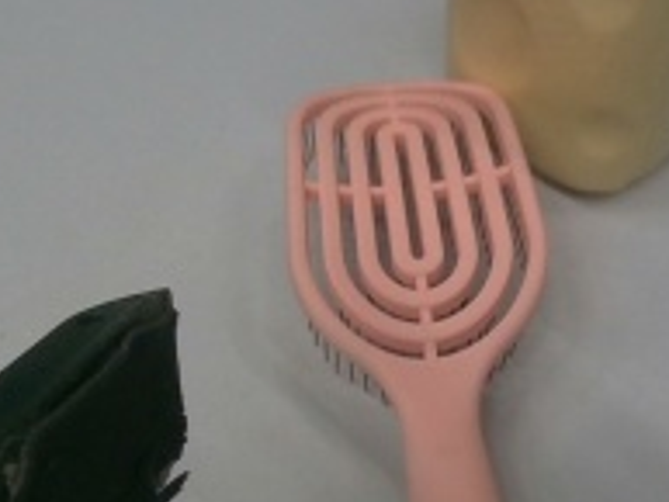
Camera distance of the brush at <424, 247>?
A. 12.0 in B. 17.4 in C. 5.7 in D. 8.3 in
D
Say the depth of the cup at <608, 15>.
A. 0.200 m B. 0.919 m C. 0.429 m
A
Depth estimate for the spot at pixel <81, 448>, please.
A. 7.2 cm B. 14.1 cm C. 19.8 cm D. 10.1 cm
A
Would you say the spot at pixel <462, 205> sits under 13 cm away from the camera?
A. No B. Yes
A
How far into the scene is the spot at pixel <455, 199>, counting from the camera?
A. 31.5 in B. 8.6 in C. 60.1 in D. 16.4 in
B
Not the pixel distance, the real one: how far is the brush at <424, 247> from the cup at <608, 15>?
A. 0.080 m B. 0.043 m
A
